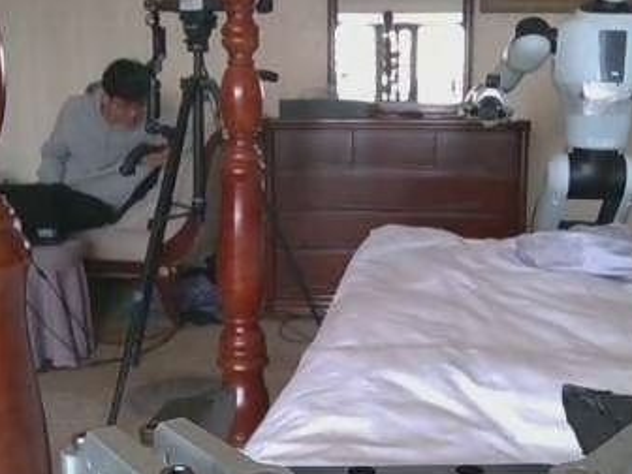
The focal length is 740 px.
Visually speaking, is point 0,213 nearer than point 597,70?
Yes

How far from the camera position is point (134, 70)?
9.901ft

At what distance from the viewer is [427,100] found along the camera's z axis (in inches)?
141.00

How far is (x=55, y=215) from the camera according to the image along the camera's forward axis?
270.2cm

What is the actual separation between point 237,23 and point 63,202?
160.5 cm

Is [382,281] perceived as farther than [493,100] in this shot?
No

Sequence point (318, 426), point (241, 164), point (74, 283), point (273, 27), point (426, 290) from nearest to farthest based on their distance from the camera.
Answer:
point (318, 426)
point (426, 290)
point (241, 164)
point (74, 283)
point (273, 27)

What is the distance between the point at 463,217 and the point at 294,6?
1338mm

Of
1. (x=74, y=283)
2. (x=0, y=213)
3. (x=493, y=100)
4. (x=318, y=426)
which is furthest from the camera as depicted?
(x=74, y=283)

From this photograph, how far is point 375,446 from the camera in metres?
0.669

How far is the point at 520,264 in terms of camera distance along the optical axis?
4.764 feet

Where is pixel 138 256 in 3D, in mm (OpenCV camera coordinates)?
(-754, 84, 3220)

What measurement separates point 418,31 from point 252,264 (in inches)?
95.08

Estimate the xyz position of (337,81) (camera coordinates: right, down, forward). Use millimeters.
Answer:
(111, -761, 3633)

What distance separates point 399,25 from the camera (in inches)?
139.25

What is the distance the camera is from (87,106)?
330.2cm

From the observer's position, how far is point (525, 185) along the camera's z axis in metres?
3.179

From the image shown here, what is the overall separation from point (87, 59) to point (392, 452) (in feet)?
11.802

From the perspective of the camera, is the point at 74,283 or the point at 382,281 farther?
the point at 74,283

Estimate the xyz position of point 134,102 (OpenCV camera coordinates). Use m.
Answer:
(-0.739, -0.552, 3.085)

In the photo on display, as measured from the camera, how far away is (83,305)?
9.141 feet

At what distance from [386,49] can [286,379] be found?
69.71 inches

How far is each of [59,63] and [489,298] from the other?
3278 millimetres
